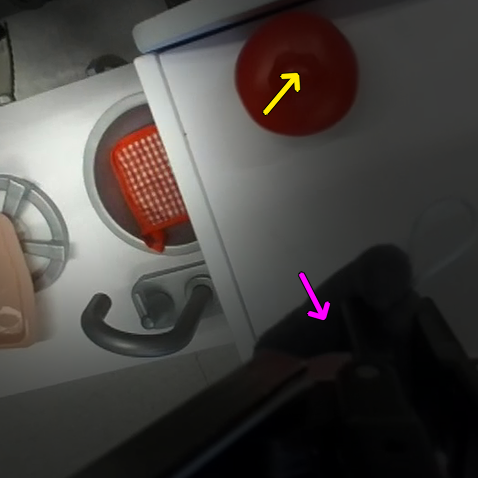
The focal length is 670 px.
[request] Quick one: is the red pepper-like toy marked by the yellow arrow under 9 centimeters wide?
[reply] yes
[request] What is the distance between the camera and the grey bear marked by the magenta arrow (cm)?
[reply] 16.8 centimeters
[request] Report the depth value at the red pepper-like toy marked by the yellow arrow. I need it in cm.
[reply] 20.8 centimeters
